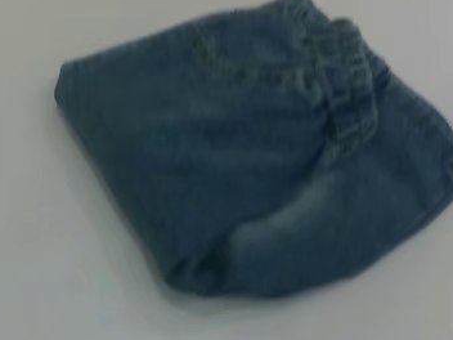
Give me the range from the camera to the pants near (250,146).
approx. 60.5 centimetres
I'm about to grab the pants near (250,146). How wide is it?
approx. 24.6 centimetres
